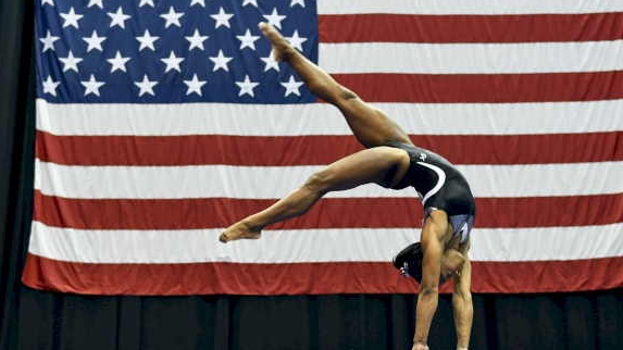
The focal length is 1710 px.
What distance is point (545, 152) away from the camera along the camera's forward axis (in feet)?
54.7

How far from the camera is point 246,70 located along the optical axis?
16.8 metres

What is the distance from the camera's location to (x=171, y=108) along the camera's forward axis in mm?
16666

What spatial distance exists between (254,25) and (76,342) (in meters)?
3.57

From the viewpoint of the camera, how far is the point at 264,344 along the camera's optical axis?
16.5 meters

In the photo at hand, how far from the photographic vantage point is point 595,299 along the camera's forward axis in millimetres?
16829

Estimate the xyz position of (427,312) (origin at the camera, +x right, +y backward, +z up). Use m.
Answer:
(0.71, -10.40, -0.84)

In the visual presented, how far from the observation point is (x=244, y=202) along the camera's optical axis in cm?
1634

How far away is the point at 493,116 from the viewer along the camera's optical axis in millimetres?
16739

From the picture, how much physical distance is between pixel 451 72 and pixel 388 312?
96.1 inches

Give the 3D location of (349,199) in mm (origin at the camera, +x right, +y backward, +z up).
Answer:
(364, -16362, -234)

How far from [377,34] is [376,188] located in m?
1.60

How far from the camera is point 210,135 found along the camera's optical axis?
1654 centimetres

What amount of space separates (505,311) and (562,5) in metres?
3.13

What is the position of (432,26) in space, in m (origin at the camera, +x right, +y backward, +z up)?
(1.20, -17.02, 1.47)

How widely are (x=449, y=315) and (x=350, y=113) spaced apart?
19.8ft

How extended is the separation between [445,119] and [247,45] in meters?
2.08

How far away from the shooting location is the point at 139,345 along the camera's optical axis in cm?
1643
